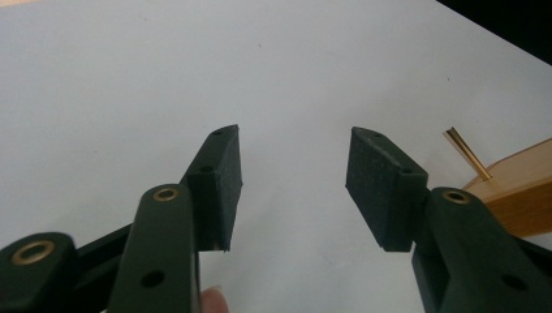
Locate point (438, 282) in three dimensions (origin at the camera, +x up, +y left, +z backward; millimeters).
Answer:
(-29, -38, -65)

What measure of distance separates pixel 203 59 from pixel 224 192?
6.91 inches

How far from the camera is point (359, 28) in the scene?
1.074 feet

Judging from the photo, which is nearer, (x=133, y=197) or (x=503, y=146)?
(x=133, y=197)

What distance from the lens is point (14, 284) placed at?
0.049 meters

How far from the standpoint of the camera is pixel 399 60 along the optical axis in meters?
0.304

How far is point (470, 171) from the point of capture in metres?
0.224

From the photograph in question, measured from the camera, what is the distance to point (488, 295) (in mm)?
46

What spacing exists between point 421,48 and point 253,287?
1.086 ft

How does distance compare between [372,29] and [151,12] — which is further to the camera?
[372,29]

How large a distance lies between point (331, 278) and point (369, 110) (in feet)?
0.485

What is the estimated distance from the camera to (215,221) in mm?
80

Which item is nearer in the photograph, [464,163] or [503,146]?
[464,163]

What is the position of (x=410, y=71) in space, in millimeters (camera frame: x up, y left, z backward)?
(90, -142, -296)

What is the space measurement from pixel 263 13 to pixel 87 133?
21.2 cm

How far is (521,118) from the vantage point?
294mm

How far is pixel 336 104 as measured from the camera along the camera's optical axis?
0.234 metres
